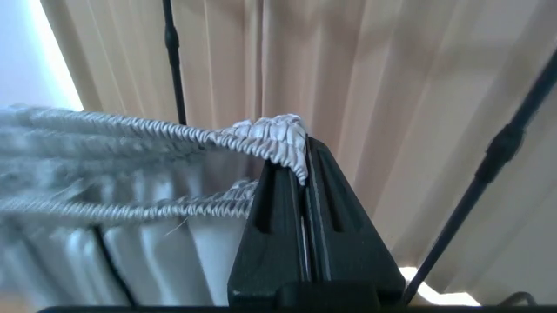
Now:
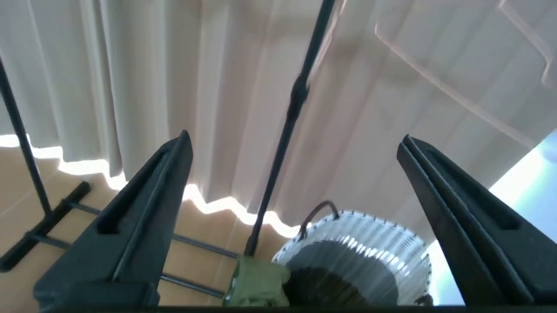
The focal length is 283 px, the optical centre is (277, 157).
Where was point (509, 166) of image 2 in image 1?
out of view
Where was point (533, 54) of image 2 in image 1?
out of view
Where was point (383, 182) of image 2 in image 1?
out of view
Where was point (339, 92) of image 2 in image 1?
[536, 137]
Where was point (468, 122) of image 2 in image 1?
out of view
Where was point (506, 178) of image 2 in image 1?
out of view
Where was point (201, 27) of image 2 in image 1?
[353, 66]
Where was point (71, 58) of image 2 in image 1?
[229, 100]
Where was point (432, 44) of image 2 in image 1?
out of view
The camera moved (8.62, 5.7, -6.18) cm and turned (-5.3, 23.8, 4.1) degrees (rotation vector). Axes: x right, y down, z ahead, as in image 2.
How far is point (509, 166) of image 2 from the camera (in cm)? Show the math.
In image 1: out of view, so can't triangulate
Estimated depth ≈ 92.5 cm
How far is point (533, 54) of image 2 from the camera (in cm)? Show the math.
In image 1: out of view, so can't triangulate
Estimated depth ≈ 72.2 cm
